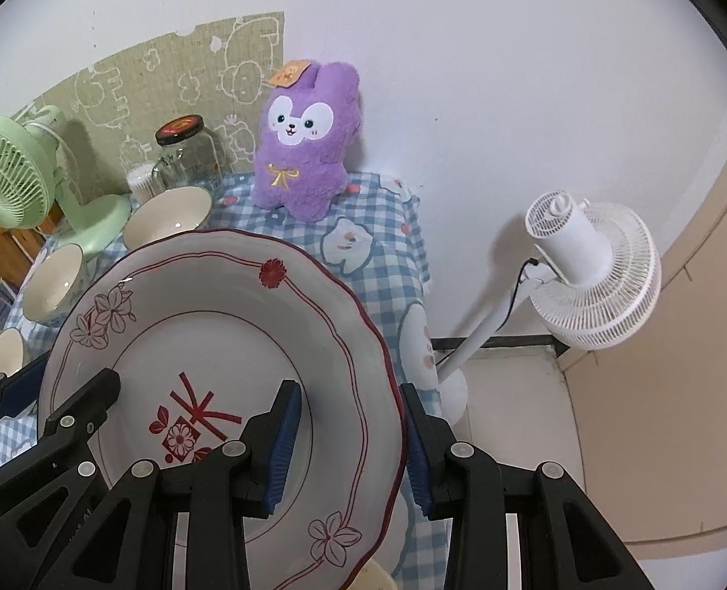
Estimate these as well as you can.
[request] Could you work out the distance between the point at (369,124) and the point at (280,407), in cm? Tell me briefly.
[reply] About 44.8 centimeters, straight-line.
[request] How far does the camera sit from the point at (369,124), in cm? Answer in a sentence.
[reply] It's about 42.5 centimeters away.
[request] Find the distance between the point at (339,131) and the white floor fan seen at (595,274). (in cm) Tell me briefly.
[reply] Just about 45.0 centimeters.
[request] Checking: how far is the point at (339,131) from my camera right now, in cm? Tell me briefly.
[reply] 34.1 centimeters or so.
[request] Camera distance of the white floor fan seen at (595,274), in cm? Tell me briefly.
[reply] 41.0 centimeters, roughly.
